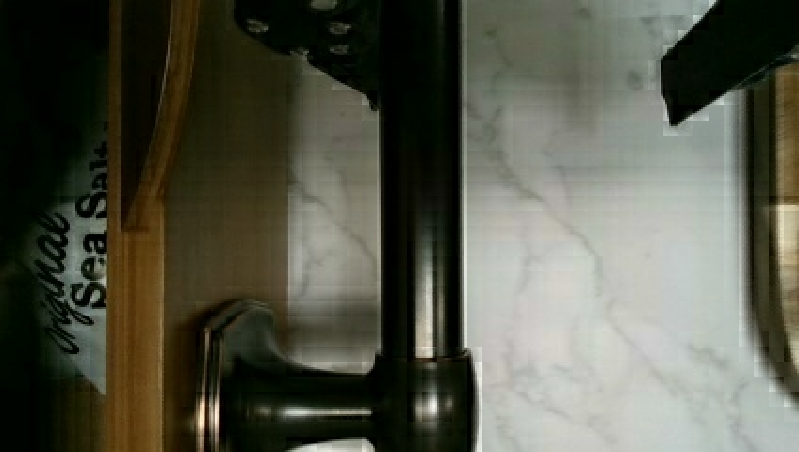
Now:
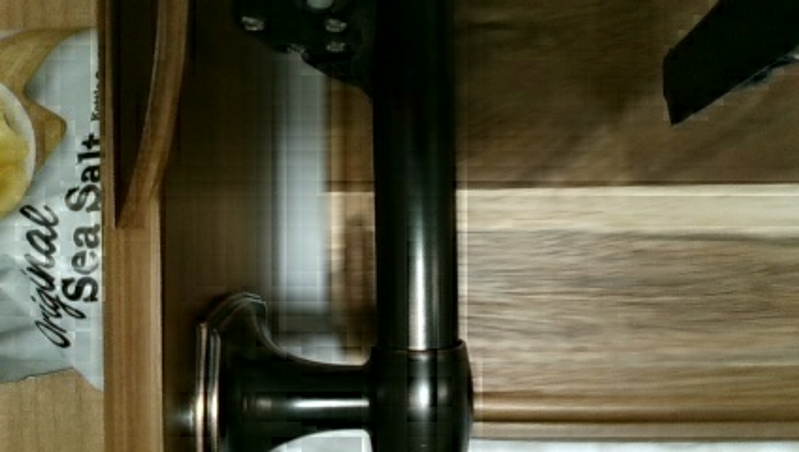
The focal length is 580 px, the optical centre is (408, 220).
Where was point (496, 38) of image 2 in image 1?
out of view
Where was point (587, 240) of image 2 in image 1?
out of view
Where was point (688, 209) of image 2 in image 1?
out of view
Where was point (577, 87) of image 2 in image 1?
out of view
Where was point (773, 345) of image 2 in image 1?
out of view
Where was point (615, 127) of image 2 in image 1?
out of view
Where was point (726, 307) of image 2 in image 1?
out of view
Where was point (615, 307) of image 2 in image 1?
out of view
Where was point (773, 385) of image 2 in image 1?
out of view
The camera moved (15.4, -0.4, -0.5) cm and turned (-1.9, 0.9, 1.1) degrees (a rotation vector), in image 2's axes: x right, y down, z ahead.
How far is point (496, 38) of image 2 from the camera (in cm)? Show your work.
In image 1: out of view, so can't triangulate
Estimated depth ≈ 20.9 cm
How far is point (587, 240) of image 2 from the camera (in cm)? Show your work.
In image 1: out of view, so can't triangulate
Estimated depth ≈ 20.8 cm
